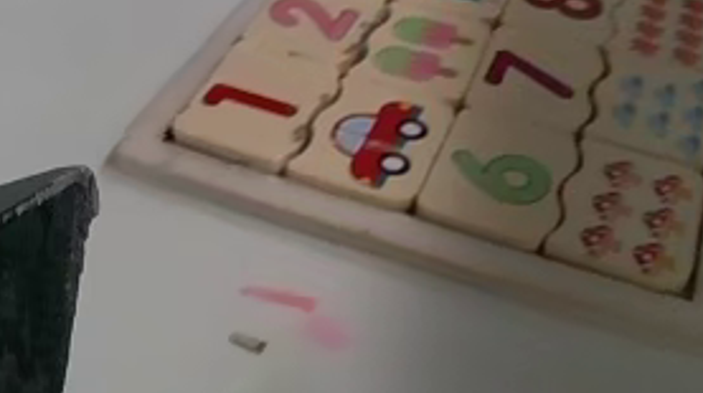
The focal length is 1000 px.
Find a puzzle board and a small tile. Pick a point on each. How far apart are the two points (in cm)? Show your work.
Puzzle board: pixel (488, 74), depth ≈ 23.8 cm
Small tile: pixel (376, 138), depth ≈ 21.8 cm
Difference across the image ≈ 3.1 cm
Depth difference = 23.8 - 21.8 = 2.0 cm
Straight-line distance = √(difference across the image² + depth difference²) = √(3.1² + 2.0²) = 3.7 cm
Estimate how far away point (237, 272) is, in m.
0.191
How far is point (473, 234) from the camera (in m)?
0.200
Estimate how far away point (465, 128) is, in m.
0.222
